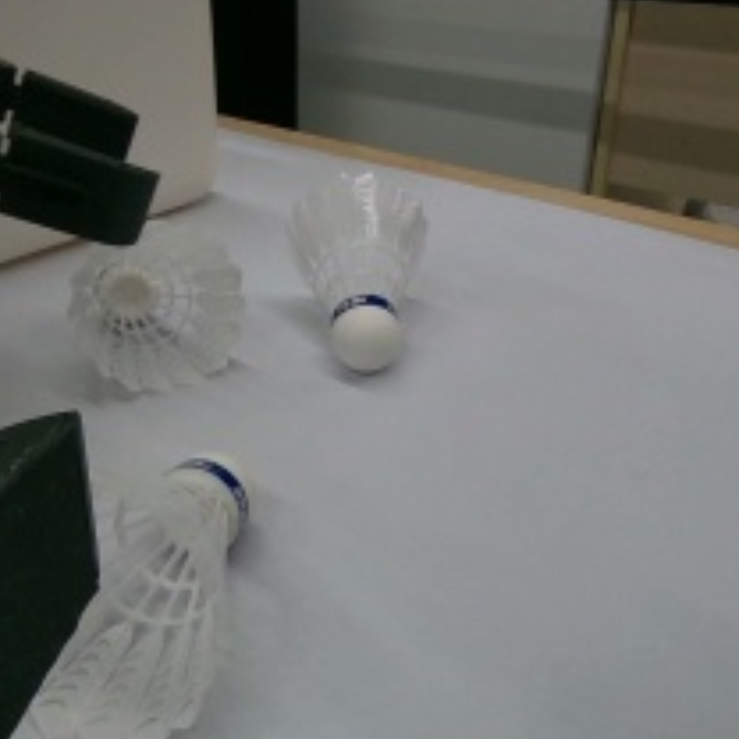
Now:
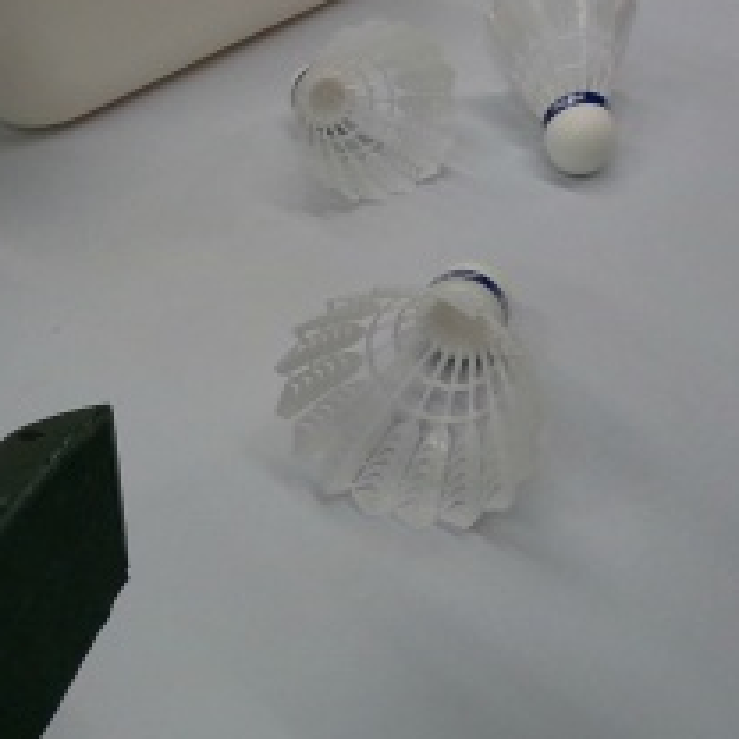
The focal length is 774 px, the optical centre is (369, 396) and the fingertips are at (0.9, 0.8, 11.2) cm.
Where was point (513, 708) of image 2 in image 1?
out of view
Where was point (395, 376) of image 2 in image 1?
[118, 571]
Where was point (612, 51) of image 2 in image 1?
[399, 260]
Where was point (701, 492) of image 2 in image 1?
[430, 701]
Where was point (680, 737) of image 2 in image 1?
out of view
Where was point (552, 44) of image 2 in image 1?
[342, 252]
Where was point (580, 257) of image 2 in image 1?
[352, 451]
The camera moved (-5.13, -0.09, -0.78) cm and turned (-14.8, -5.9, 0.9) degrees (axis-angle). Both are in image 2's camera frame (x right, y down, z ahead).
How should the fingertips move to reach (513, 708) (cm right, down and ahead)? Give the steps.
Same point in image 1: out of view, so can't triangulate
Depth by eye ≈ 16.0 cm
Right of the camera = (x - centre x) × depth / focal length = (513 - 369) × 16.0 / 774 = 3.0 cm
Down from the camera = (y - centre y) × depth / focal length = (708 - 396) × 16.0 / 774 = 6.4 cm
Offset = (right, down, depth) - fingertips = (3.0, 6.4, 16.0) - (0.9, 0.8, 11.2) = (2.1, 5.6, 4.8) cm
Between the fingers? no
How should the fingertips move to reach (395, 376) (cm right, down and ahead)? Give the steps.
Same point in image 1: (118, 571)
Lens distortion: small
Without the rotation = (118, 571) rotated by (14.8, 5.9, -0.9) degrees = (210, 369)
Parallax in x = 210 - 395 = -185 px
Pixels from centre = 210 - 369 = -159 px
Depth = (focal length × move right - pixels from centre × move ahead) / parallax = (774 × (-5.13) - (-159) × (-0.78)) / (-185) = (-3970.62 - 124.02) / (-185) = -4094.64 / (-185) = 22.1 cm
Right of the camera = (x - centre x) × depth / focal length = (395 - 369) × 22.1 / 774 = 0.7 cm
Down from the camera = (y - centre y) × depth / focal length = (376 - 396) × 22.1 / 774 = -0.6 cm
Offset = (right, down, depth) - fingertips = (0.7, -0.6, 22.1) - (0.9, 0.8, 11.2) = (-0.2, -1.4, 10.9) cm
Between the fingers? no
